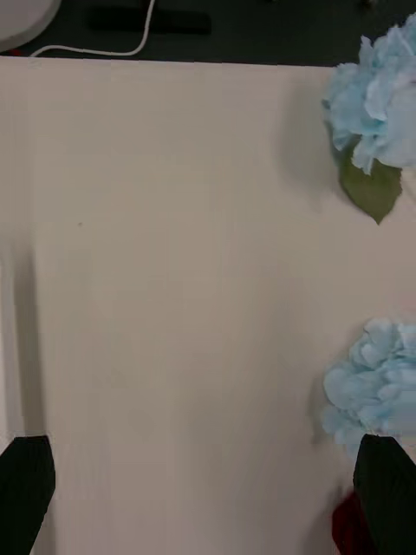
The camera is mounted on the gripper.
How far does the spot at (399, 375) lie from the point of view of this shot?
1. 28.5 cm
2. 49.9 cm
1. 28.5 cm
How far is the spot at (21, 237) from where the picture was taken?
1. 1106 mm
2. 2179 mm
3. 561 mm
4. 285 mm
4. 285 mm
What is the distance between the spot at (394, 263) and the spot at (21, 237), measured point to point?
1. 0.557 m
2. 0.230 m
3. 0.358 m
3. 0.358 m
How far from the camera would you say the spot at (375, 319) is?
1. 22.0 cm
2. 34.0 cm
2. 34.0 cm
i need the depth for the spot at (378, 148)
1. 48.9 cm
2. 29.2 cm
2. 29.2 cm
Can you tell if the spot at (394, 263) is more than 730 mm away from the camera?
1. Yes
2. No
2. No
